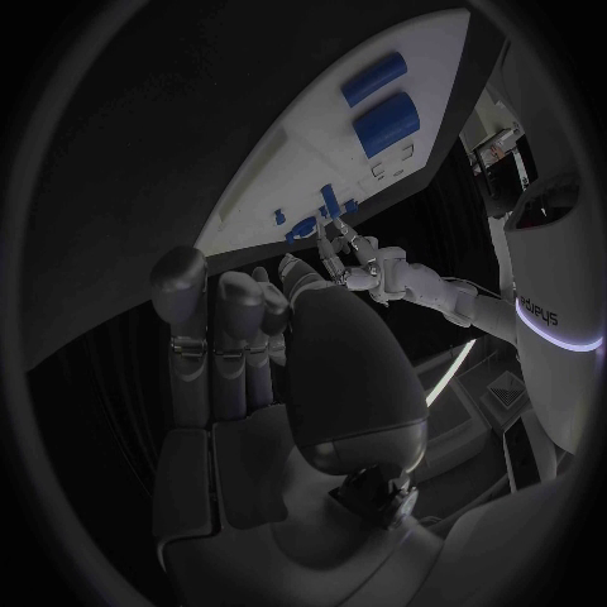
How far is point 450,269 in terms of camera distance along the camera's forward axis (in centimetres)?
120.3

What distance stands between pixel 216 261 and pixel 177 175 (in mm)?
234

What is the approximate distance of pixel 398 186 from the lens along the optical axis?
415 millimetres

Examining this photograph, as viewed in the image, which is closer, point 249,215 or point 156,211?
point 156,211

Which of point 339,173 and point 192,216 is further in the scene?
point 339,173

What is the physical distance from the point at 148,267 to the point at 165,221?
0.09m

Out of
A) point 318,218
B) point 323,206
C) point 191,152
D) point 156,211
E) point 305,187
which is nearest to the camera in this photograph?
point 191,152

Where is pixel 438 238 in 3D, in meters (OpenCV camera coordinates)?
(1.251, -0.464, 1.192)

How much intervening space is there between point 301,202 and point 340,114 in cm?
12.6

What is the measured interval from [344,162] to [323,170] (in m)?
0.05

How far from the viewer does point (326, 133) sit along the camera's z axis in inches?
5.08

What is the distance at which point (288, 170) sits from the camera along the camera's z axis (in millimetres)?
142

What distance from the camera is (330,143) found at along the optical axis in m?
0.15

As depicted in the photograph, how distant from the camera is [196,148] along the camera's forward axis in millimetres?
90

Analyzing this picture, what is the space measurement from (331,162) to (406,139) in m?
0.10

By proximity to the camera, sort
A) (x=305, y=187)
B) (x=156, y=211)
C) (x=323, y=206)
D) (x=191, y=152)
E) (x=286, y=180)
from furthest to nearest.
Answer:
(x=323, y=206)
(x=305, y=187)
(x=286, y=180)
(x=156, y=211)
(x=191, y=152)

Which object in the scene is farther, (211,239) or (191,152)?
(211,239)

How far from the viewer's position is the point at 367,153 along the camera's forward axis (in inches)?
5.11

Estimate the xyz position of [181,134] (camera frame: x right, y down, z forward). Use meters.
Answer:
(-0.075, -0.086, 0.073)

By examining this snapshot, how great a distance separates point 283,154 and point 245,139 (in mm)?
32

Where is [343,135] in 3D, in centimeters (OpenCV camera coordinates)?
(4.5, -13.7, 13.9)

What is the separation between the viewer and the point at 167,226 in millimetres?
143

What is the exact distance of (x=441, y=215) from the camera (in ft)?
3.56
